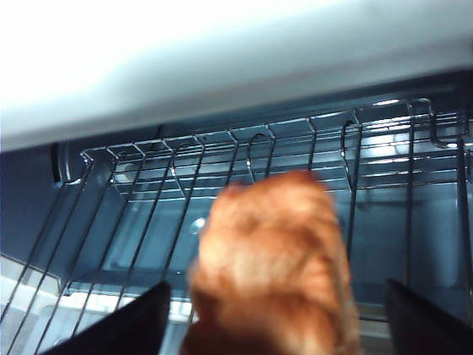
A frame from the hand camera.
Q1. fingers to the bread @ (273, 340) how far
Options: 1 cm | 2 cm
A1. 2 cm

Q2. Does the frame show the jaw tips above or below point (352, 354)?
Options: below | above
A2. above

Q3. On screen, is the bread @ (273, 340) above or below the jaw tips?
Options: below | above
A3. below

